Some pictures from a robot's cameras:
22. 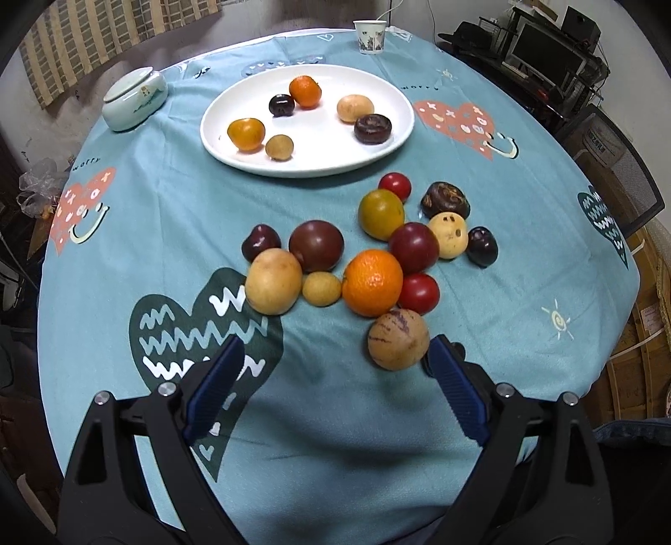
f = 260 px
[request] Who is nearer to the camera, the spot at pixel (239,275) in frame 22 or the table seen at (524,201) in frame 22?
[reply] The spot at pixel (239,275) in frame 22
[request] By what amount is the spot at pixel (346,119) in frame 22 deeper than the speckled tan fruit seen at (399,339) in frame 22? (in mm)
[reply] 120 mm
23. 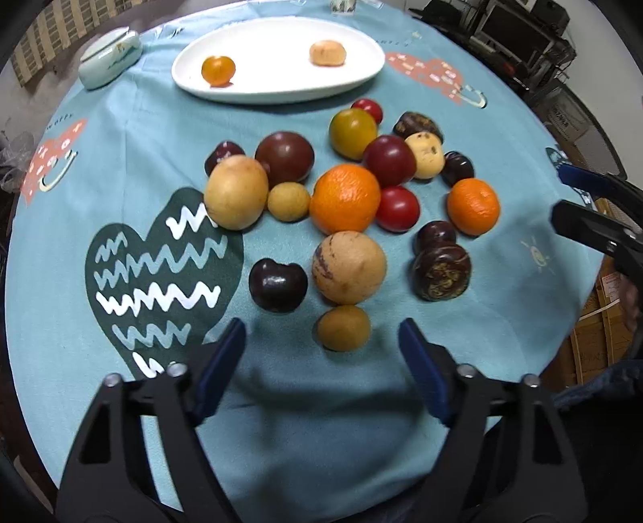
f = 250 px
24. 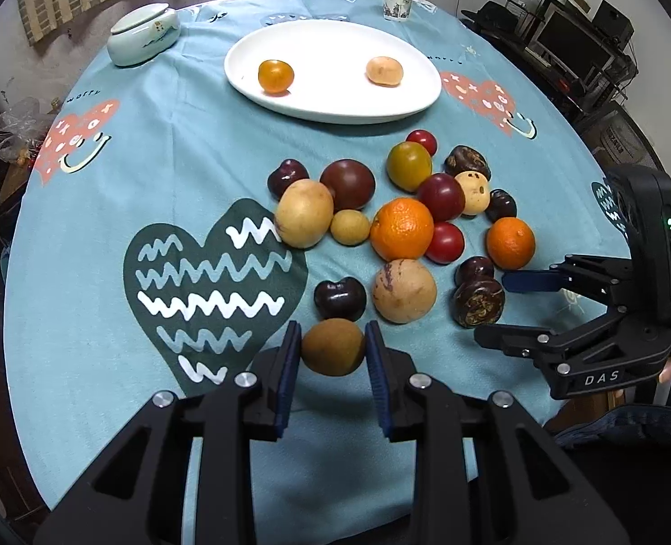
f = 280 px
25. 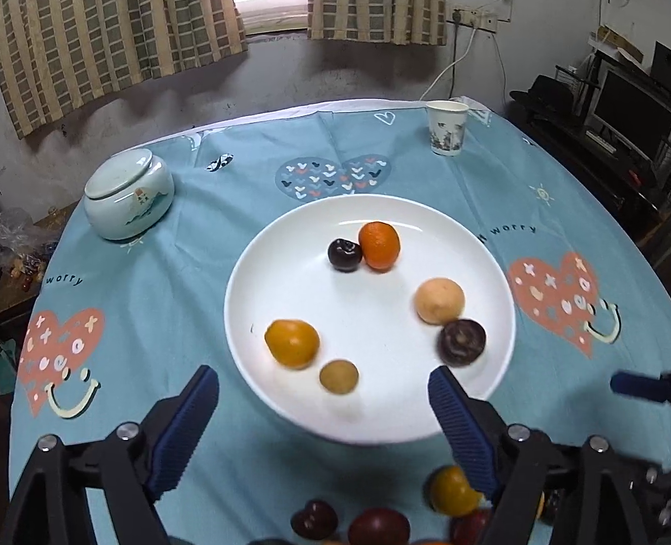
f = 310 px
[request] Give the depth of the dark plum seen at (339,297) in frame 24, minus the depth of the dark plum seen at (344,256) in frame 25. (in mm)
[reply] -126 mm
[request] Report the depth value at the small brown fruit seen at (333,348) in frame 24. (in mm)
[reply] 114 mm
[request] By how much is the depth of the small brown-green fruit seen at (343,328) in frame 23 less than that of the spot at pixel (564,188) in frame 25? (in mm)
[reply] 281 mm
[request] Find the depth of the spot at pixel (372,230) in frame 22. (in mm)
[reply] 203 mm
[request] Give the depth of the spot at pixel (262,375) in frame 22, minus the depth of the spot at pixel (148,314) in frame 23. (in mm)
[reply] 37 mm
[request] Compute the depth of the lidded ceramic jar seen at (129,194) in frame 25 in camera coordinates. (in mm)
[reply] 310 mm
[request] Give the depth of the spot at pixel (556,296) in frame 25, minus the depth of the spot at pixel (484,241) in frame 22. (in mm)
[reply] 95 mm
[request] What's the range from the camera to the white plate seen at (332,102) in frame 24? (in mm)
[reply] 248 mm
